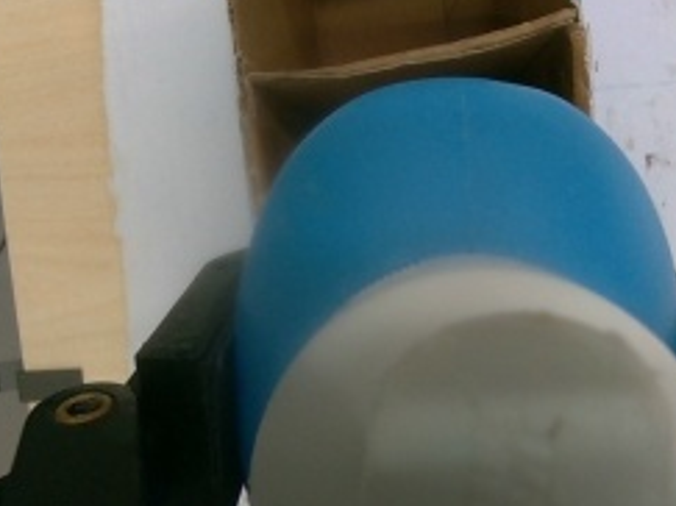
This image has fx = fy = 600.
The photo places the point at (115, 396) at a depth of 7.3 cm.
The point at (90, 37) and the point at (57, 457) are 35.4 cm apart.
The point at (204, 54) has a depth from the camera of 34.0 cm.
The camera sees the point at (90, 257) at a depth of 37.5 cm.
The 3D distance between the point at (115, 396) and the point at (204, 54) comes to 30.0 cm.
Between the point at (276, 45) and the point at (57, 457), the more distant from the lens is the point at (276, 45).
